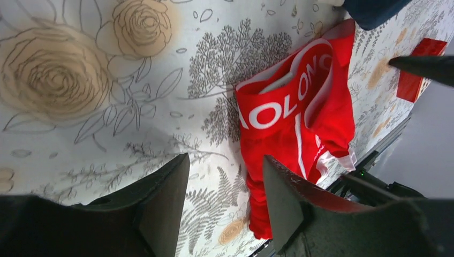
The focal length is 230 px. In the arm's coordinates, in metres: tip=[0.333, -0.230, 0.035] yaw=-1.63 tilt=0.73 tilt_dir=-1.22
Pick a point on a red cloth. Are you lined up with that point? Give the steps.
Red cloth: pixel (297, 124)
Spot straight below the gripper: (203, 142)
Error right in the picture ≈ 0.073 m
Error up in the picture ≈ -0.001 m
Picture right, in the arm's axes = (cos(yaw), sin(yaw)) = (cos(-1.63), sin(-1.63)) = (-0.059, -0.998)
Picture up, in the arm's axes = (-sin(yaw), cos(yaw)) = (0.998, -0.059)
Move = error right × picture right + error up × picture up = 0.073 × (-0.059, -0.998) + (-0.001) × (0.998, -0.059) = (-0.005, -0.073) m
New position = tip + move = (0.333, -0.230) + (-0.005, -0.073) = (0.328, -0.303) m
Length of the move = √((-0.005)² + (-0.073)²) = 0.073 m
Lined up (within 0.02 m)? 0.073 ≥ 0.02, so no
